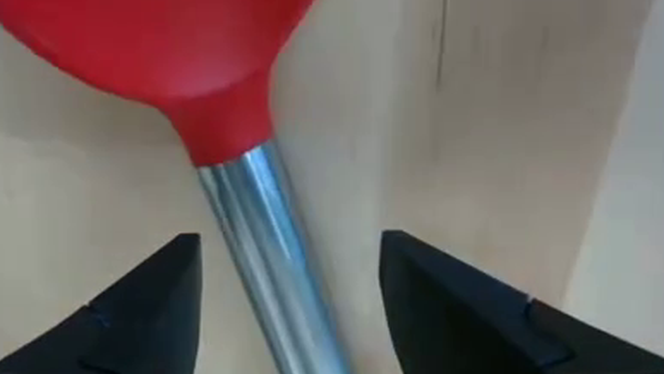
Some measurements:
Who is nearer to the camera, the red-headed steel-handled spatula at (165, 0) or the spot at pixel (57, 179)? -> The red-headed steel-handled spatula at (165, 0)
Would you say the spot at pixel (649, 86) lies more than 200 mm from where the camera is? -> No
Distance from camera to the spot at pixel (424, 174): does it exceed 200 mm? -> No
The spot at pixel (196, 239) nearer to the lens than the spot at pixel (369, 340)? -> Yes
I'm trying to figure out if the spot at pixel (597, 62) or the spot at pixel (136, 2) is closer to the camera. Which? -> The spot at pixel (136, 2)
Any idea how far the spot at pixel (196, 239) is from the red-headed steel-handled spatula at (165, 0)? No need to be exact. -> 43 mm
